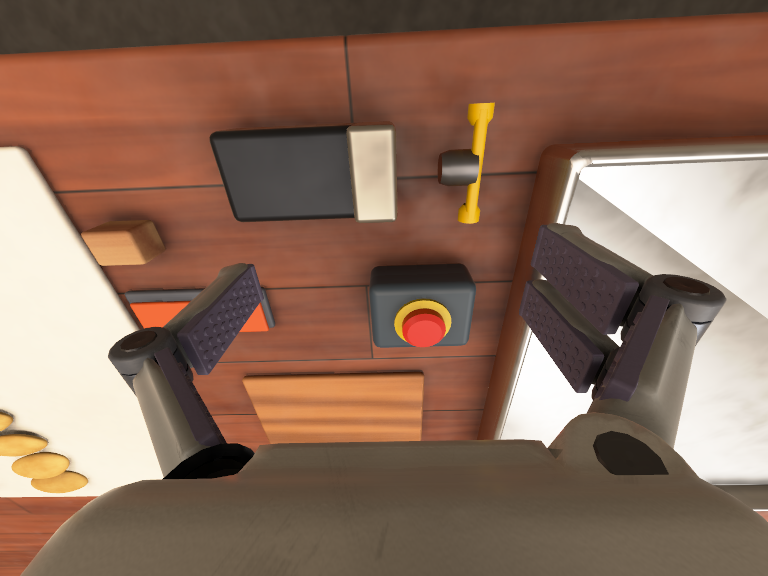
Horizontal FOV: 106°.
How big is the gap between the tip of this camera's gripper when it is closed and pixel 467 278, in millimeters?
128

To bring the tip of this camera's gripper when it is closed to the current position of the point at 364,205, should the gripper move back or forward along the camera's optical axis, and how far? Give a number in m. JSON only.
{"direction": "forward", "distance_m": 0.062}

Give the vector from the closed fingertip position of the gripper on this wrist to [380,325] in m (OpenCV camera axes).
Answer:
(-0.007, 0.038, 0.123)

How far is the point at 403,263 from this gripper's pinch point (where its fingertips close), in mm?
143

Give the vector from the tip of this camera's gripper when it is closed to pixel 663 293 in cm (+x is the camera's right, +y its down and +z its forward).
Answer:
(6.5, 0.7, -5.9)

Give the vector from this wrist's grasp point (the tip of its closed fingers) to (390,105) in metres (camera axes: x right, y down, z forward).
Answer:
(0.001, -0.124, 0.075)

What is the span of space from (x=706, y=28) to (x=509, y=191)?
142 mm

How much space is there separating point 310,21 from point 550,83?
881 mm

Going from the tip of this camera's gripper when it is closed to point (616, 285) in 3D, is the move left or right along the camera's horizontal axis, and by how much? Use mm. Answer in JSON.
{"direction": "right", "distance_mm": 60}

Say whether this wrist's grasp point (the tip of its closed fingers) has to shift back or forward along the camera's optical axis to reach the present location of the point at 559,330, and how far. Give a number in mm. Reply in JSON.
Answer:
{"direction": "back", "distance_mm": 23}

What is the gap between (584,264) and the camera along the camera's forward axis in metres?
0.09

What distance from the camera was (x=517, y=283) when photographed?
0.871 feet

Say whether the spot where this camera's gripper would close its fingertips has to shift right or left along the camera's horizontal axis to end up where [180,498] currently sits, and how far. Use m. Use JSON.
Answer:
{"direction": "left", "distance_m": 0.028}

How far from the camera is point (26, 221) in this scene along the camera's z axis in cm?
24.4

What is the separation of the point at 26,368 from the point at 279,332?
0.31 m

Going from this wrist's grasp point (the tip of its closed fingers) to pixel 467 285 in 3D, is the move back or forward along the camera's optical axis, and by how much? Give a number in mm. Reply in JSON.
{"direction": "forward", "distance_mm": 104}

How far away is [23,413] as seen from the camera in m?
0.38

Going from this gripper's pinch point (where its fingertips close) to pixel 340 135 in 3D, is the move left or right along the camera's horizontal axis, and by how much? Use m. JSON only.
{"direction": "left", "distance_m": 0.031}

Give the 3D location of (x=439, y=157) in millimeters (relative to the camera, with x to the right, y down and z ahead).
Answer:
(39, -92, 204)

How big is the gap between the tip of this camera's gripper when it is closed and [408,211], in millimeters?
131
